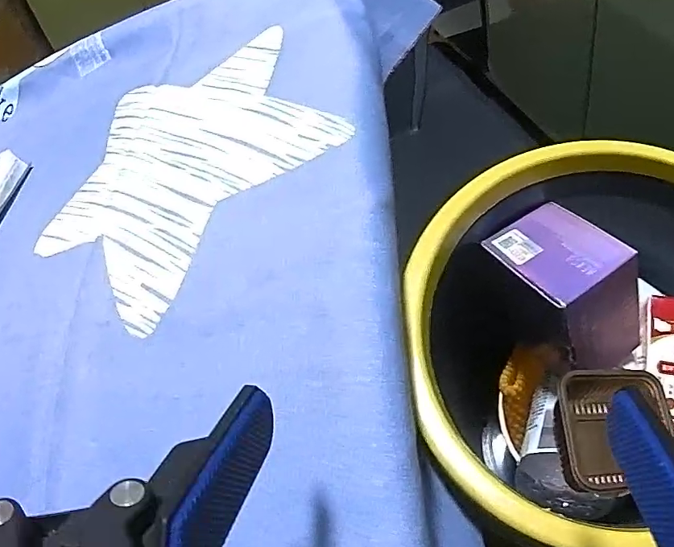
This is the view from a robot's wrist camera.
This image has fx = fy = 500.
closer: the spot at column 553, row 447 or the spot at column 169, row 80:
spot at column 553, row 447
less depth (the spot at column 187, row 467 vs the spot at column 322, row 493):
spot at column 187, row 467
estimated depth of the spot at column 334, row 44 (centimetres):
30.0
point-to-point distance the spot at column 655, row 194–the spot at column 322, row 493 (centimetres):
25.9
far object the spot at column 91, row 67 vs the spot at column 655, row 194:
spot at column 91, row 67
